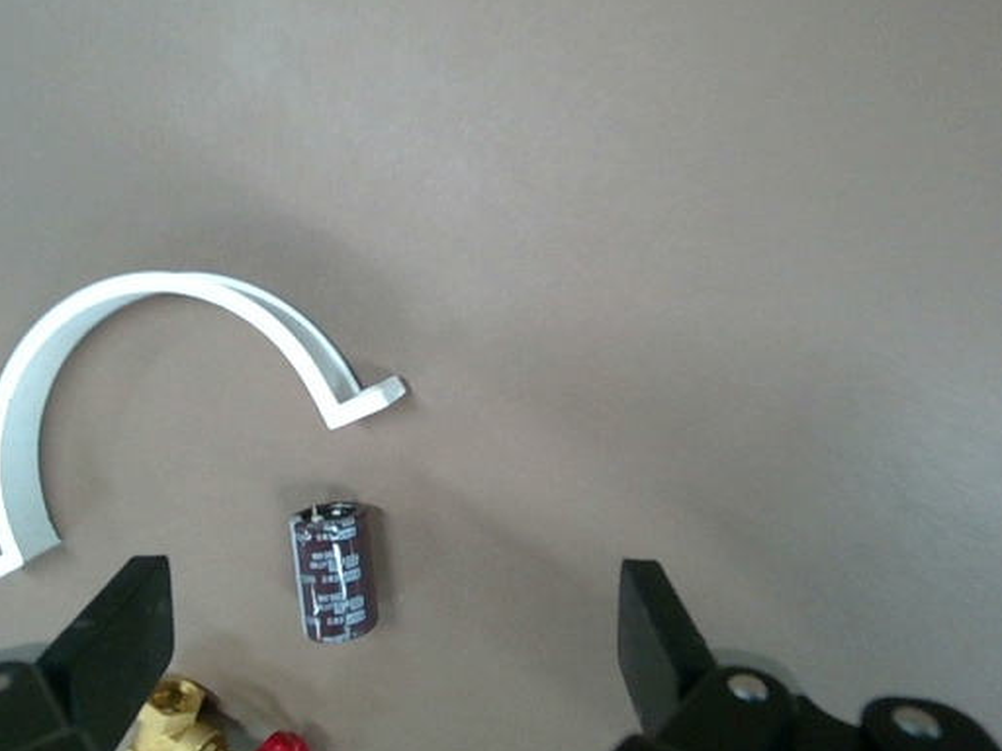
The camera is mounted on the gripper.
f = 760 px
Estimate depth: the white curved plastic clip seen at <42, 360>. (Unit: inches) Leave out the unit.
12.3
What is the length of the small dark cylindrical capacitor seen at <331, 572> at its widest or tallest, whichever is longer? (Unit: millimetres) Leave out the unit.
52
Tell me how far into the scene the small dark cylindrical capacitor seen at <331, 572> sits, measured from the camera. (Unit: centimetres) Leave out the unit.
28.5
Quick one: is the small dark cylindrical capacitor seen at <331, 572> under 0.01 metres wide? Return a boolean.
False
